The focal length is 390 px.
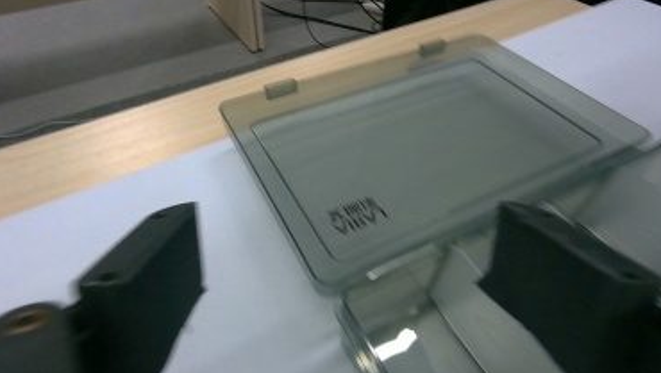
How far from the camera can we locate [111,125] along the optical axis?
29.1cm

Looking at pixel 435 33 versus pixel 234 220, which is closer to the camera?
pixel 234 220

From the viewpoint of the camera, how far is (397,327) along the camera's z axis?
0.169 meters

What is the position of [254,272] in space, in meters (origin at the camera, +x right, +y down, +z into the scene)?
(-0.037, 0.042, 0.187)

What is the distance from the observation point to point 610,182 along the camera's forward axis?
186mm

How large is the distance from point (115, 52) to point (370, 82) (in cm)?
172.1

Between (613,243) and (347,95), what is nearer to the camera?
(613,243)

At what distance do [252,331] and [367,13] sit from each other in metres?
1.953

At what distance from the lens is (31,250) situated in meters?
0.190

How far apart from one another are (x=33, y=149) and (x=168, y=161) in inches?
4.77

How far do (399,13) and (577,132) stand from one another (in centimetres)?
122.4

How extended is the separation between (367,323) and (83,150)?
0.770 feet

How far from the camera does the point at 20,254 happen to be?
18.8cm

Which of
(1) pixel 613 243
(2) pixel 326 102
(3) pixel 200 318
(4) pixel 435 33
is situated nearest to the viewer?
(3) pixel 200 318

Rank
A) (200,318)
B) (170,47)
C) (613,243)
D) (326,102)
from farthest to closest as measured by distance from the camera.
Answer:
(170,47) > (326,102) > (613,243) > (200,318)

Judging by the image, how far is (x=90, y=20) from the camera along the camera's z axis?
5.994ft

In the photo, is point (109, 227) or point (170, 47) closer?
point (109, 227)

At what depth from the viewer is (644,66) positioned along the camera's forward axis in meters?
0.327

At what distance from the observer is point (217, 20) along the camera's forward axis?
186.6 cm

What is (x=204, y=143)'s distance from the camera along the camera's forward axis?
280mm

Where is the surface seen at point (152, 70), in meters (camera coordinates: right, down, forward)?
(-0.720, -0.470, 1.551)

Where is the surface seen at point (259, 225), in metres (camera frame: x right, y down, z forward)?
(-0.038, 0.021, 0.206)

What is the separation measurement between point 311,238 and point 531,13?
40.5 cm
